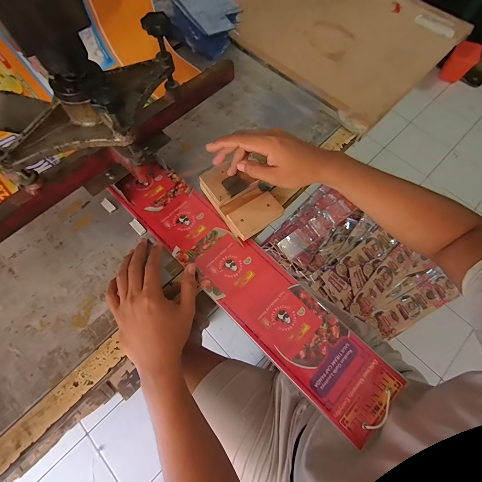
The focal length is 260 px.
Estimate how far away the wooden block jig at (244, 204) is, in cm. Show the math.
Edges: (214, 166), (262, 230)
Real span ≈ 12.8 cm
Apparent span = √((262 − 214)² + (230 − 166)²) = 80 px
Depth = focal length × real span / apparent span = 260 × 12.8 / 80 = 41.6 cm
